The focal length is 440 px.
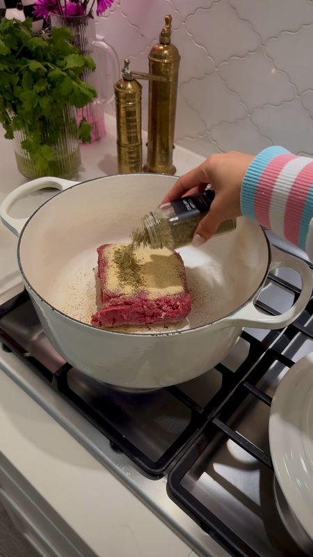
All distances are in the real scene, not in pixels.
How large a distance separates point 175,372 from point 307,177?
9.9 inches

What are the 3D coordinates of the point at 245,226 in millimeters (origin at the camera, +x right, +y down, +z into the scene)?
(124, -72, 622)

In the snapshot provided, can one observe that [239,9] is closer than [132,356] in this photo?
No

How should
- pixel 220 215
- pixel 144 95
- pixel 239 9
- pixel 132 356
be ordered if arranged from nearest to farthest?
pixel 132 356
pixel 220 215
pixel 239 9
pixel 144 95

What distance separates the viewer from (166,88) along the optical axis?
0.75 m

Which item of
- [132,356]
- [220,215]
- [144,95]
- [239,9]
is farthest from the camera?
[144,95]

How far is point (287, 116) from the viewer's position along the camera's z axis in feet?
2.48

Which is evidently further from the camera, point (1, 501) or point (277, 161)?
point (1, 501)

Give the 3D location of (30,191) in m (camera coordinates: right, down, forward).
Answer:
(-0.18, -0.12, 0.62)

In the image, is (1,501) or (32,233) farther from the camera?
(1,501)

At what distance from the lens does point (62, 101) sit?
716 mm

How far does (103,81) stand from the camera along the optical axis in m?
0.91

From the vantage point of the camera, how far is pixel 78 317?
0.63 meters

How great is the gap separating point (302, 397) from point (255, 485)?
11 cm

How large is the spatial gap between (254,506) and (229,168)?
38 cm

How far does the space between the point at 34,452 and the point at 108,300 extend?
0.20 m

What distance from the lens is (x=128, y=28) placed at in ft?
2.85

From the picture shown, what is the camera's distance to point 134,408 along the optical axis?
0.55 meters

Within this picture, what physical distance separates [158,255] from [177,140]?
1.27 ft

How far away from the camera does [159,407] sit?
55cm

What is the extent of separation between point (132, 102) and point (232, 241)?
0.29 metres

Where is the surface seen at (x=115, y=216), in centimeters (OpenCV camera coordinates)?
(-7, -10, 73)

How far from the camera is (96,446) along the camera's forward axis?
0.50 metres
